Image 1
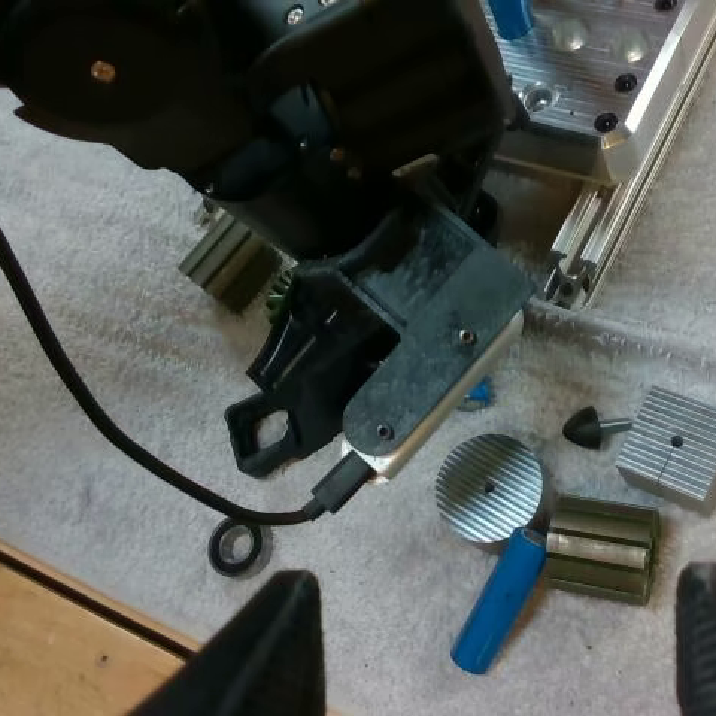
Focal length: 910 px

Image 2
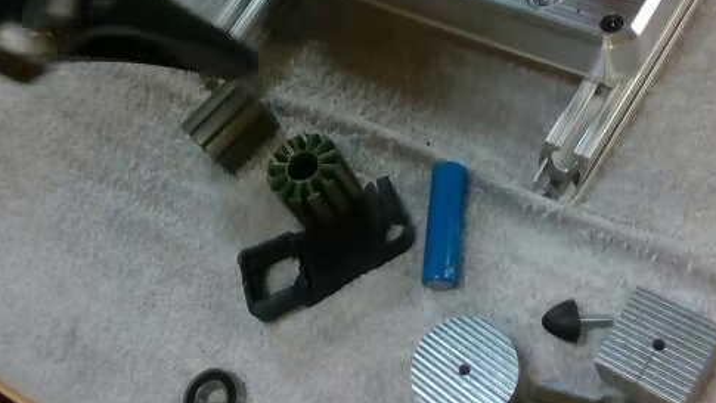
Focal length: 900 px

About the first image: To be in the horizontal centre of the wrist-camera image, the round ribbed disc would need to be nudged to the left.
